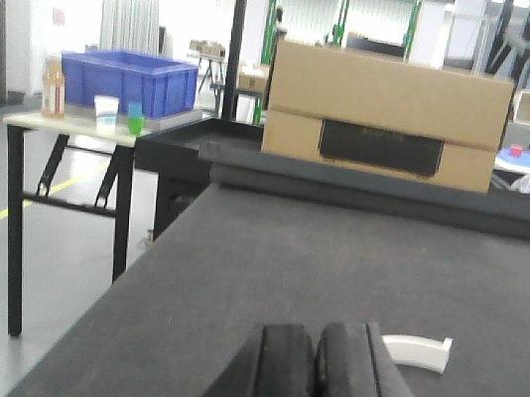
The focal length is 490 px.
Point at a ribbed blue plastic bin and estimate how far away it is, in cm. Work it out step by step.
Position in the image: (160, 83)
Opposite edges: (64, 72), (195, 93)
Size in the image = √((195 - 64)² + (93 - 72)²) = 133 px
True size ≈ 50.4 cm
Depth = focal length · true size / size in the image = 490 · 50.4 / 133 = 185.7 cm
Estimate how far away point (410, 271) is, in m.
0.746
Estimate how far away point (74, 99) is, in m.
1.706
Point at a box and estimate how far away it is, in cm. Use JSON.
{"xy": [463, 168], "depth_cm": 100.5}
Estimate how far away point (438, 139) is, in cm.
99.6
